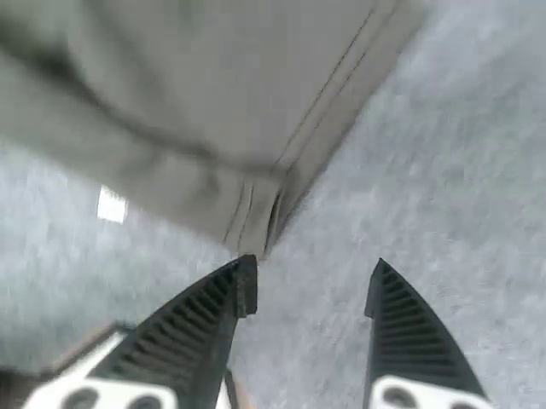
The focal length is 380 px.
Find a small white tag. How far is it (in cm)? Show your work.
Pixel: (112, 205)
Endpoints: (98, 201), (127, 209)
Size in pixels = √((127 - 98)² + (209 - 201)²) = 30 px
Real size ≈ 1.5 cm
Depth = focal length · real size / size in pixels = 380 · 1.5 / 30 = 19.0 cm
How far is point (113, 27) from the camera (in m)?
0.166
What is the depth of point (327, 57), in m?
0.172
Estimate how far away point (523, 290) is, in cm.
22.1
